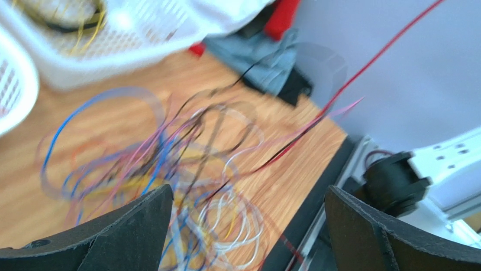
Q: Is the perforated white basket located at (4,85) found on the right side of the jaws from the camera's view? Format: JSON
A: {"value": false}
